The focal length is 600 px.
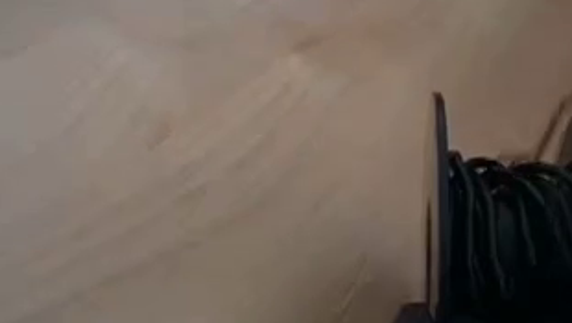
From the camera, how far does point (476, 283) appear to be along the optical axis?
0.110 meters

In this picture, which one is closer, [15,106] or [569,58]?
[15,106]

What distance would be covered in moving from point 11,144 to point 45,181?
0.043 ft

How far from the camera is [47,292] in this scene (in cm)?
13.0

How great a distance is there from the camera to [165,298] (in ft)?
0.444

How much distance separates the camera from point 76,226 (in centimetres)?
14.2

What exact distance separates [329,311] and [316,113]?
6.9cm

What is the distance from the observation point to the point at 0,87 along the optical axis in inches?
6.44

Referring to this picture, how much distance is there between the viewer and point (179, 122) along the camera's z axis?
0.564ft

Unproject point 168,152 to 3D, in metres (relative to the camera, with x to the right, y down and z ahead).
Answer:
(-0.030, -0.002, 0.164)

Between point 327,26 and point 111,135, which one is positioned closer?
point 111,135

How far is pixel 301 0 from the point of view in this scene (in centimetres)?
22.9

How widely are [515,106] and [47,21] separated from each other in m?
0.161

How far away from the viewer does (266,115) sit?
0.183 metres

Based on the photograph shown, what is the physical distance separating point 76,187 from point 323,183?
0.207 feet

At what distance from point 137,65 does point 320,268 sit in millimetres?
79

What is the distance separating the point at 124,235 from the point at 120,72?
0.054m

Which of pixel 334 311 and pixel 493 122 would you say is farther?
pixel 493 122

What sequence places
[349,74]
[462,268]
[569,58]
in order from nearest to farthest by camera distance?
[462,268]
[349,74]
[569,58]

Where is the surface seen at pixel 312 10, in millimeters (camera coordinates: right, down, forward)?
(11, -55, 227)

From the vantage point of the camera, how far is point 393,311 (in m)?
0.148

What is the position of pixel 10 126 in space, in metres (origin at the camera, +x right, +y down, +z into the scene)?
(-0.064, -0.008, 0.156)

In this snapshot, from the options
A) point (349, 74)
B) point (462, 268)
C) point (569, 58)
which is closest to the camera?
point (462, 268)
